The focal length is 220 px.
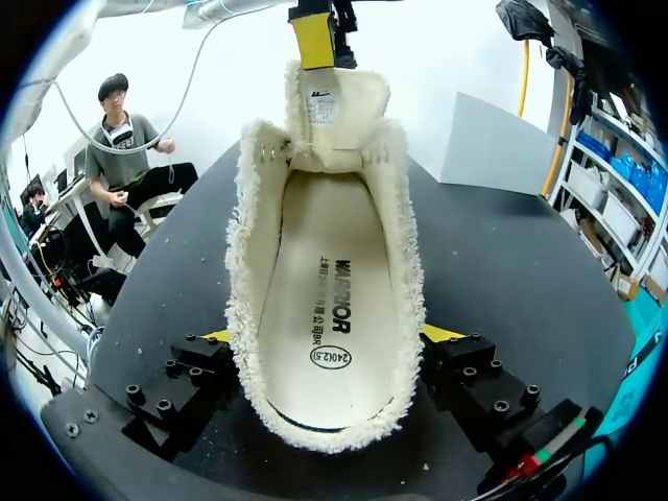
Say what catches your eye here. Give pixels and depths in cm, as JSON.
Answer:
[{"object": "shoe", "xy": [325, 209], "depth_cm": 14.0}, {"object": "printed insole", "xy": [318, 312], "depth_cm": 9.8}]

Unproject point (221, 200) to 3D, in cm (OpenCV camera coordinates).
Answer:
(-13.6, -5.7, 23.5)

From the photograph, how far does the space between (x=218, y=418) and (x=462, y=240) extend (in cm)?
23.6

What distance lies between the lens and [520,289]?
0.141m

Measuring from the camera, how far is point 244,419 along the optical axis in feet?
0.260

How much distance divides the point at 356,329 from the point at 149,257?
20.7 centimetres

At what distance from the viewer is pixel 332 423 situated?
0.062 meters

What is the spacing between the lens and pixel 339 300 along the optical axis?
0.102 metres

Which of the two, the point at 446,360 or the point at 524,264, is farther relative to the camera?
the point at 524,264

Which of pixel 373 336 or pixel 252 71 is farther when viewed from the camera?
pixel 252 71

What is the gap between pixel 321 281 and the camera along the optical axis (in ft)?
0.358

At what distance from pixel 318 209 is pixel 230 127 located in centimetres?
150.5

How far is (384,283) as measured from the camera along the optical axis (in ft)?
0.348

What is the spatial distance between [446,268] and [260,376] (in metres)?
0.152

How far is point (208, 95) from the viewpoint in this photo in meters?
1.010

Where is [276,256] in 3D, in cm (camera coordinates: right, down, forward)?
(-3.2, 0.4, 11.5)

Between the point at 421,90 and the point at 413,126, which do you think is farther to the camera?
the point at 413,126

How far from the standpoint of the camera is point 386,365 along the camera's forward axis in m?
0.079
